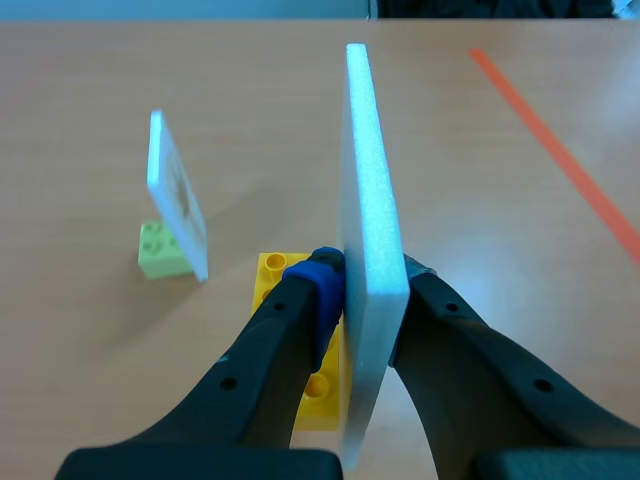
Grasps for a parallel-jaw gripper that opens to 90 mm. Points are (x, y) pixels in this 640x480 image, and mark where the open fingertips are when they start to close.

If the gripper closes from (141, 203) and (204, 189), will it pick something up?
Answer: Yes

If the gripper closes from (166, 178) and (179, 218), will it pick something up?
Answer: No

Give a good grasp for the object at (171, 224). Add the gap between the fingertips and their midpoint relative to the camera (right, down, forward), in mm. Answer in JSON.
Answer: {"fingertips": [[143, 196], [202, 187]], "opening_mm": 31, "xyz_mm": [-80, -30, 209]}

